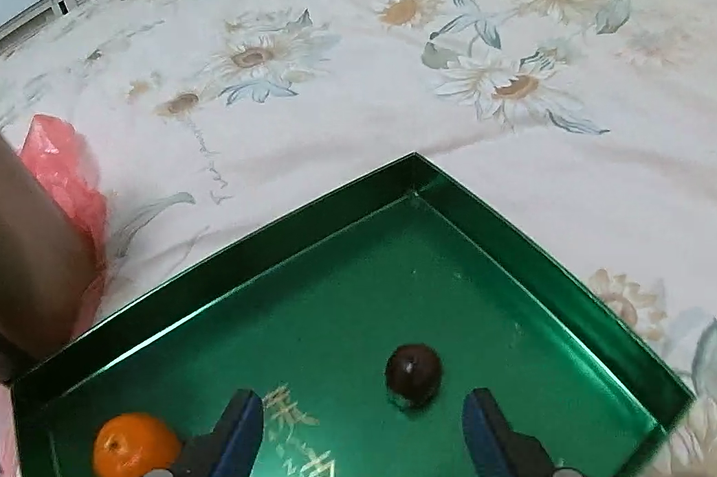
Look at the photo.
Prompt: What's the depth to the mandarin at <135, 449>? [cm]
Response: 16cm.

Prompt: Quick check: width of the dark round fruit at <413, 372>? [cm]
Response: 3cm.

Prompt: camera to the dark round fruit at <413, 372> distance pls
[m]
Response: 0.18m.

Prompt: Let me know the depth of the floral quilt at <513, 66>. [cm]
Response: 35cm.

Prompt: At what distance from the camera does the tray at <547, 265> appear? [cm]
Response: 20cm.

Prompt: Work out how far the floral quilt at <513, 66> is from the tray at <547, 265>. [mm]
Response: 249mm.

